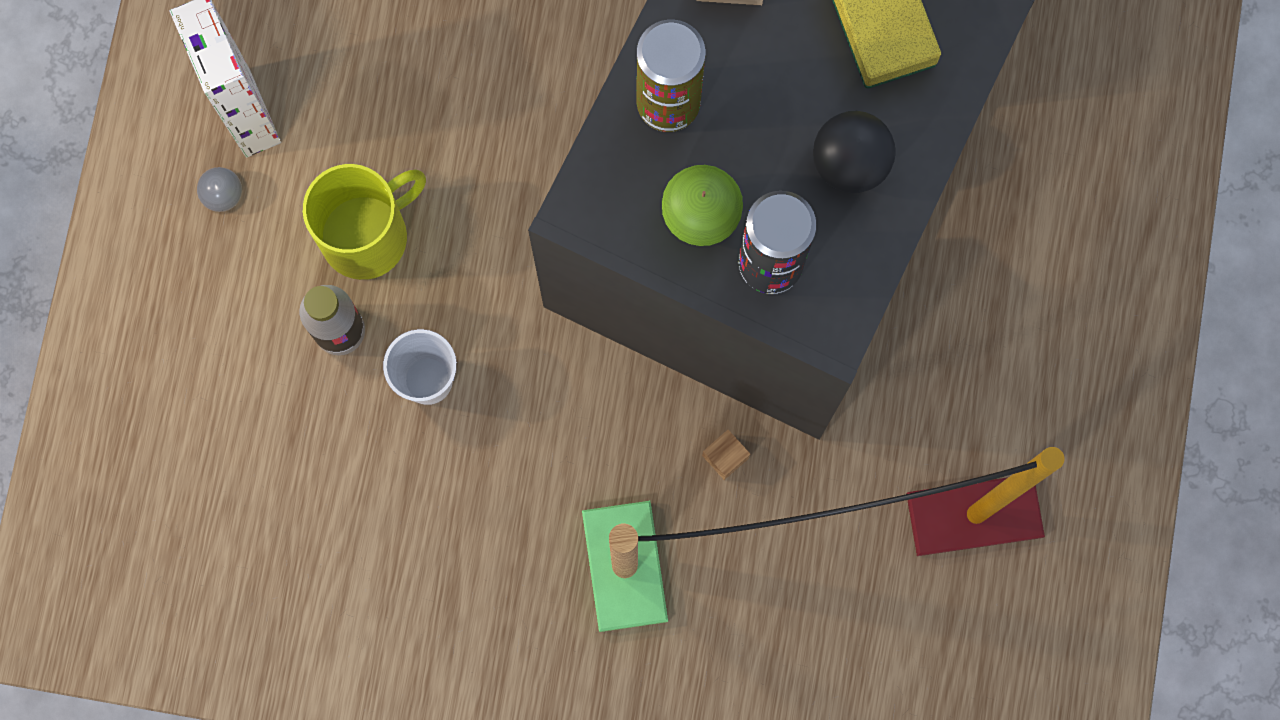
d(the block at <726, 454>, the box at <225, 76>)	2ft
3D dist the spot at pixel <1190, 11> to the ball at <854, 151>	2ft
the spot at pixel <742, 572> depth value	7ft
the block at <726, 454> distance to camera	7ft
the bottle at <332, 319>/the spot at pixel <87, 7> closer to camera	The bottle at <332, 319>
